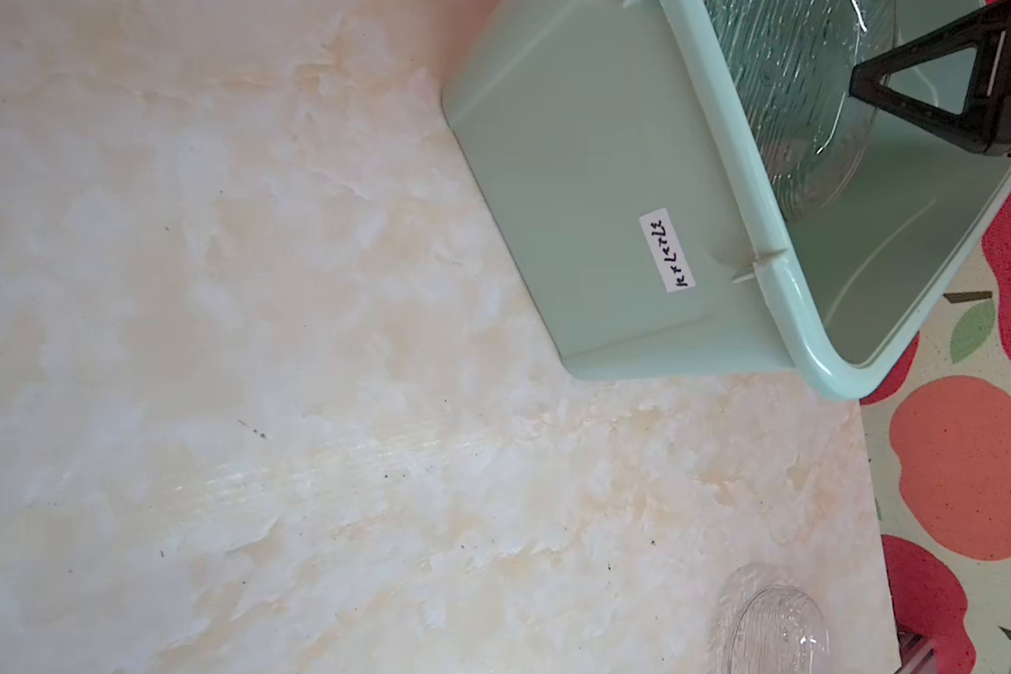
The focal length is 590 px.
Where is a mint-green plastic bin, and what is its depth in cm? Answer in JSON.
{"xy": [591, 105], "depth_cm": 27.3}
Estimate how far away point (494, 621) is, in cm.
35.2
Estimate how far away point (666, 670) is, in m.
0.43
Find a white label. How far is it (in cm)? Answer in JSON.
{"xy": [655, 223], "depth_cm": 28.0}
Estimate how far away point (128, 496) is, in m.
0.25
